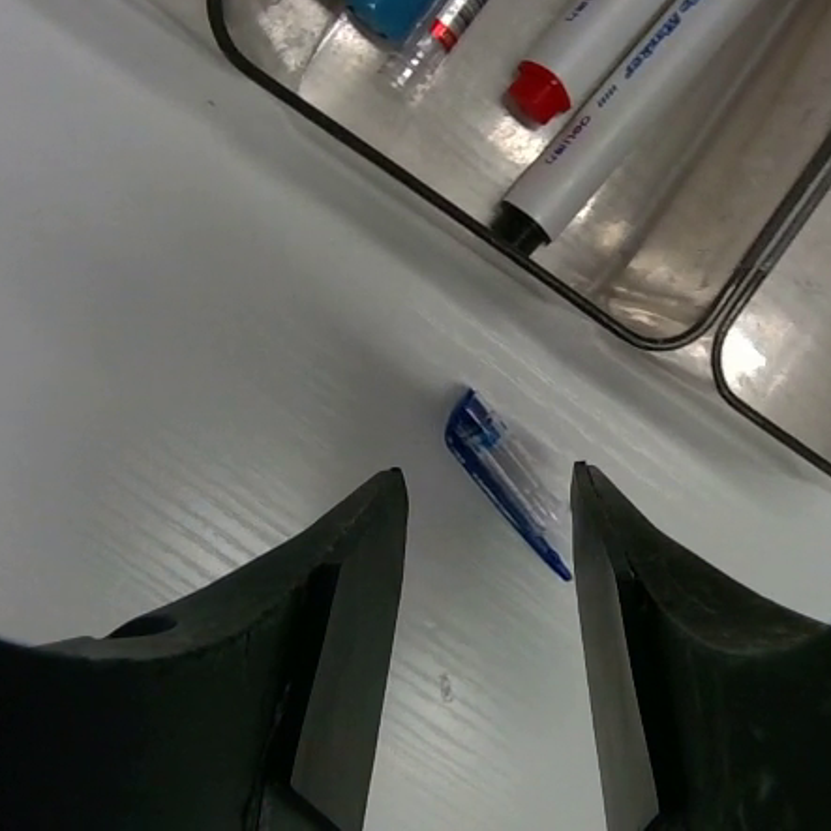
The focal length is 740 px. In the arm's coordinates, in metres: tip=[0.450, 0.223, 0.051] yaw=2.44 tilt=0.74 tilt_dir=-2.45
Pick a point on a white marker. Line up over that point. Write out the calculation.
White marker: pixel (571, 60)
Where the gripper would land: (478, 463)
Offset right in the image ≈ 0.017 m
Offset up in the image ≈ 0.081 m
Image right, in the arm's axes = (cos(yaw), sin(yaw)) = (cos(2.44), sin(2.44)) = (-0.764, 0.645)
Image up, in the arm's axes = (-sin(yaw), cos(yaw)) = (-0.645, -0.764)
Move = offset right × image right + offset up × image up = 0.017 × (-0.764, 0.645) + 0.081 × (-0.645, -0.764) = (-0.065, -0.051) m
New position = tip + move = (0.450, 0.223) + (-0.065, -0.051) = (0.385, 0.172) m
Length of the move = √((-0.065)² + (-0.051)²) = 0.083 m
Lined up before moving (within 0.02 m)? 0.083 ≥ 0.02, so no
